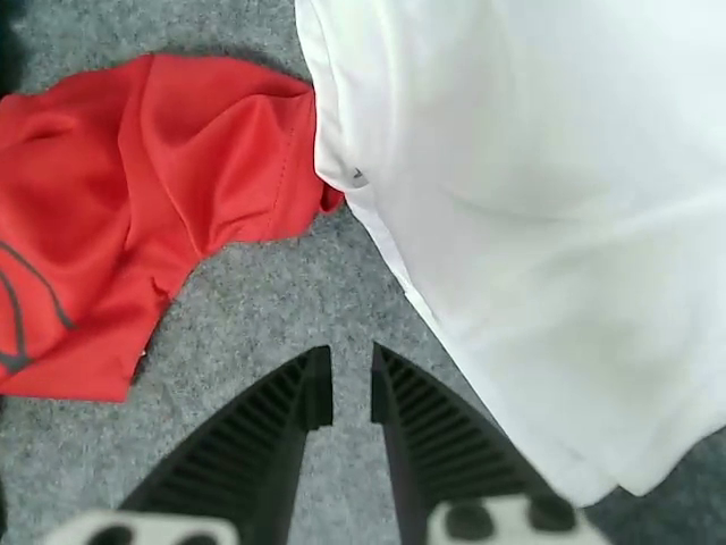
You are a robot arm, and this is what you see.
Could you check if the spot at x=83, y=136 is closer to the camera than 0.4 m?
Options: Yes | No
Yes

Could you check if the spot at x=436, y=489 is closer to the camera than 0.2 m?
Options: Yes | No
Yes

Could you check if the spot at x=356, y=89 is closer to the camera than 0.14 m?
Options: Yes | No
No

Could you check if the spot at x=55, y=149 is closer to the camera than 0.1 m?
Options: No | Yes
No

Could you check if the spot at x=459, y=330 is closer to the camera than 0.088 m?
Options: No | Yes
No

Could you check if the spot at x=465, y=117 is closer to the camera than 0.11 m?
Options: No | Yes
No

